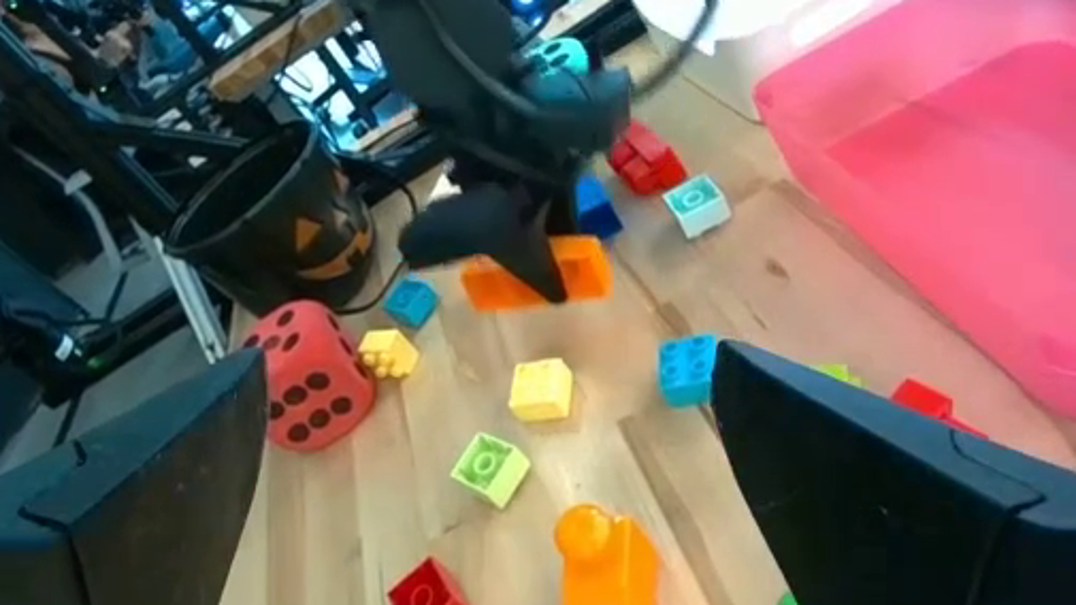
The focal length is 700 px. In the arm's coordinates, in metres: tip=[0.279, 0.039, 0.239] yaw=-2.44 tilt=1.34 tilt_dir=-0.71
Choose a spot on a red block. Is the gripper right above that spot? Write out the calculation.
Red block: at (427, 599)
Spot straight below the gripper: below the image
Gap right in the image: about -0.170 m
Gap up in the image: about 0.111 m
Image right, in the arm's axes = (cos(yaw), sin(yaw)) = (cos(-2.44), sin(-2.44)) = (-0.764, -0.645)
Image up, in the arm's axes = (-sin(yaw), cos(yaw)) = (0.645, -0.764)
Move = gap right * image right + gap up * image up = -0.170 * (-0.764, -0.645) + 0.111 * (0.645, -0.764) = (0.201, 0.025) m
New position = tip + move = (0.279, 0.039) + (0.201, 0.025) = (0.480, 0.064) m
Length of the move = sqrt(0.201^2 + 0.025^2) = 0.203 m
Lined up (within 0.02 m)? 0.203 >= 0.02, so no
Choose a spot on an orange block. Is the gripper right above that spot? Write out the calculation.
Orange block: at (610, 565)
Spot straight below the gripper: below the image
Gap right in the image: about -0.062 m
Gap up in the image: about 0.088 m
Image right, in the arm's axes = (cos(yaw), sin(yaw)) = (cos(-2.44), sin(-2.44)) = (-0.764, -0.645)
Image up, in the arm's axes = (-sin(yaw), cos(yaw)) = (0.645, -0.764)
Move = gap right * image right + gap up * image up = -0.062 * (-0.764, -0.645) + 0.088 * (0.645, -0.764) = (0.104, -0.027) m
New position = tip + move = (0.279, 0.039) + (0.104, -0.027) = (0.383, 0.012) m
Length of the move = sqrt(0.104^2 + (-0.027)^2) = 0.107 m
Lined up (within 0.02 m)? 0.107 >= 0.02, so no
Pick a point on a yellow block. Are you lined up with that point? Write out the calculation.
Yellow block: at (540, 388)
Spot straight below the gripper: below the image
Gap right in the image: about -0.089 m
Gap up in the image: about 0.218 m
Image right, in the arm's axes = (cos(yaw), sin(yaw)) = (cos(-2.44), sin(-2.44)) = (-0.764, -0.645)
Image up, in the arm's axes = (-sin(yaw), cos(yaw)) = (0.645, -0.764)
Move = gap right * image right + gap up * image up = -0.089 * (-0.764, -0.645) + 0.218 * (0.645, -0.764) = (0.209, -0.109) m
New position = tip + move = (0.279, 0.039) + (0.209, -0.109) = (0.488, -0.070) m
Length of the move = sqrt(0.209^2 + (-0.109)^2) = 0.236 m
Lined up (within 0.02 m)? 0.236 >= 0.02, so no
